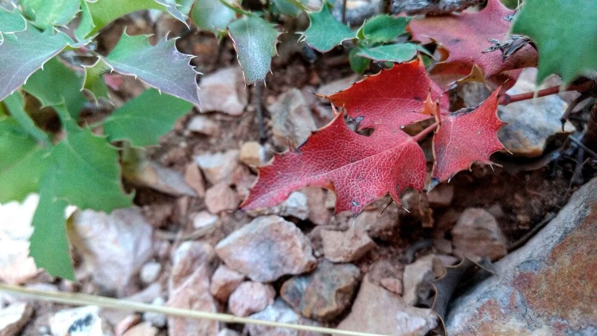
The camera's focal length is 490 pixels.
- Would you mind estimating how wide the plant stem @ 543,93 is in centimetres?
- 0.2 centimeters
- How much jaw opening does the red leaf @ 343,168 require in centimetres?
- 2.3 centimeters
- I'm wondering how far the white rock @ 112,244 is from the red leaf @ 343,168. [centimetres]
- 9.1 centimeters
- With the gripper opened to 7 centimeters, will the white rock @ 112,244 fit between the fingers?
- yes
- How far is the red leaf @ 343,168 from where the picture was taken in centimetres?
- 11.9 centimeters
- Sanity check: how long is the large brown rock @ 267,249 really in centimetres?
- 2.9 centimeters
